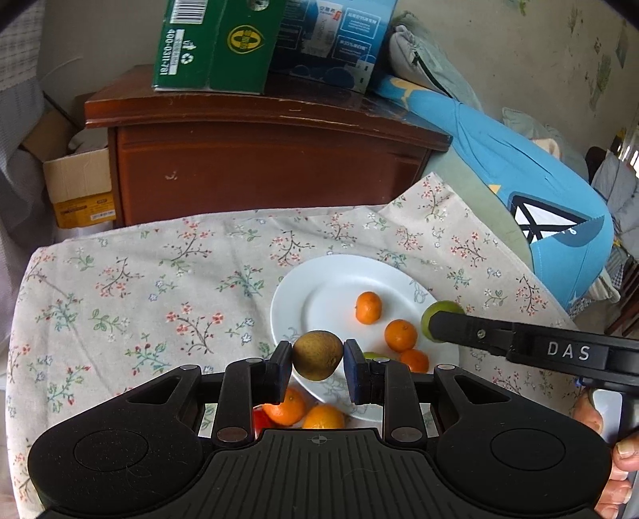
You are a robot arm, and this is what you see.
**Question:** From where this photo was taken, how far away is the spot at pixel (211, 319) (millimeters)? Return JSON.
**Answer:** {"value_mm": 264}

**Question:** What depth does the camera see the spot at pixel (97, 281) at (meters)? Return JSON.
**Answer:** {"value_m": 0.249}

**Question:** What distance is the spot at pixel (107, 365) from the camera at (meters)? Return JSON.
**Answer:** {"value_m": 0.199}

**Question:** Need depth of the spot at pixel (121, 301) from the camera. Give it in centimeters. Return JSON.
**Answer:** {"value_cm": 24.6}

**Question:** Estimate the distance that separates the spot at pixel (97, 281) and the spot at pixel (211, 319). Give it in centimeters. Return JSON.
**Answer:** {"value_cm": 13.8}

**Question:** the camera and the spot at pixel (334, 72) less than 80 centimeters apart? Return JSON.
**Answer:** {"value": true}

